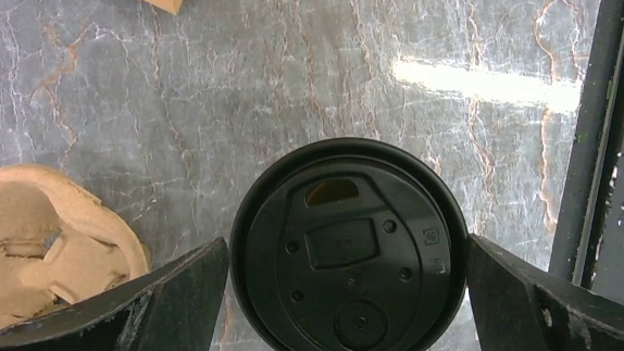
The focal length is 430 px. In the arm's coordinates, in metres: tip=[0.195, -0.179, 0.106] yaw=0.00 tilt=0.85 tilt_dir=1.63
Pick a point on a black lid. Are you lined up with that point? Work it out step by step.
Black lid: at (349, 239)
Spot straight below the gripper: (345, 248)
Offset right in the image: about 0.001 m
Offset up in the image: about 0.004 m
Image right, in the arm's axes = (cos(yaw), sin(yaw)) = (cos(0.00), sin(0.00)) = (1.000, 0.000)
Image up, in the arm's axes = (-sin(yaw), cos(yaw)) = (0.000, 1.000)
Move = offset right * image right + offset up * image up = 0.001 * (1.000, 0.000) + 0.004 * (0.000, 1.000) = (0.001, 0.004) m
Goal = tip + move = (0.195, -0.179) + (0.001, 0.004) = (0.196, -0.175) m
Length of the move = sqrt(0.001^2 + 0.004^2) = 0.004 m
Lined up (within 0.02 m)? 0.004 < 0.02, so yes
